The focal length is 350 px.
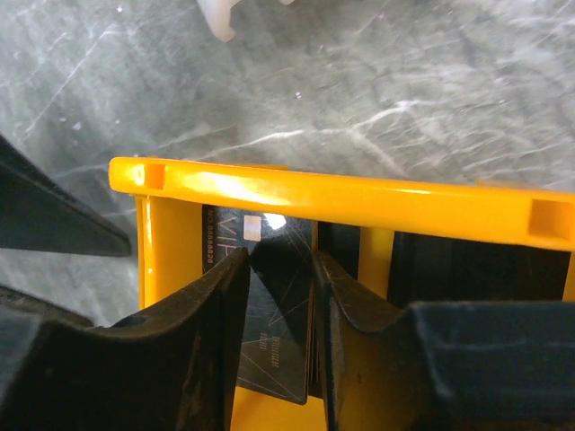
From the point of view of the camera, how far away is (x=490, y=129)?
131 millimetres

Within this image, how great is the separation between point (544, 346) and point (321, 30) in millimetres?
149

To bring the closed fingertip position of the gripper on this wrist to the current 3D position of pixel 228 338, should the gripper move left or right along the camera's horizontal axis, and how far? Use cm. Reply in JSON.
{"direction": "left", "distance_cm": 1.8}

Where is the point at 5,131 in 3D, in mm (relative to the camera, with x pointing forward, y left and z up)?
(237, 196, 55)

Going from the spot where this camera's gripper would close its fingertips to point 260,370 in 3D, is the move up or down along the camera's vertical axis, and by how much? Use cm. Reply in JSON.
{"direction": "down", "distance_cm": 5.4}

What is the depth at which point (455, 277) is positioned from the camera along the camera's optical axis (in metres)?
0.130

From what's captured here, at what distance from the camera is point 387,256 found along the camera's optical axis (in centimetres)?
13.9

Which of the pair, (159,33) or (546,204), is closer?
(546,204)

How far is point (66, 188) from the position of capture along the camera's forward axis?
0.221 metres

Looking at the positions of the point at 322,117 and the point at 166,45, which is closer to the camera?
the point at 322,117

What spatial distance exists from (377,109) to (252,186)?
0.069 m

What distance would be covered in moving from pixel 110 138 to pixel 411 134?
16.5 centimetres

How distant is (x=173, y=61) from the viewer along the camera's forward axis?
0.590 feet

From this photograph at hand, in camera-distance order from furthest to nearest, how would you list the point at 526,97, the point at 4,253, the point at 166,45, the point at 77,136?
the point at 4,253
the point at 77,136
the point at 166,45
the point at 526,97

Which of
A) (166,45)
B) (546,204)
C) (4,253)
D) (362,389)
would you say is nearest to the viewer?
(362,389)

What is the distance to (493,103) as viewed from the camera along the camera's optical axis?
0.130 meters

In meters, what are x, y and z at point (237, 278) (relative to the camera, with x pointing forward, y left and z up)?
(0.133, 0.021, -0.025)

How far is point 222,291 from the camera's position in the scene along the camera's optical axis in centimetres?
10.5

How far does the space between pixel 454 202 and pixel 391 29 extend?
0.087 metres

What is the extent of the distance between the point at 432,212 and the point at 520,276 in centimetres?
5.9

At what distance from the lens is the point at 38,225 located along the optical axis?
17.1 cm

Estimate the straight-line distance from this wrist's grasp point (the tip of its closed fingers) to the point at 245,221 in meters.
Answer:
0.022

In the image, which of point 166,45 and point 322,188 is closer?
point 322,188

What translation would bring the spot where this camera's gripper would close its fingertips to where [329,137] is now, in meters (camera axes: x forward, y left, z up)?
(0.005, -0.018, 0.050)

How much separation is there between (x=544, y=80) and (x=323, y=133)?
0.083 meters

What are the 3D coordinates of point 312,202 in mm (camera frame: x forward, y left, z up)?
(102, -5, 3)

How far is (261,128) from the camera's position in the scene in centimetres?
16.6
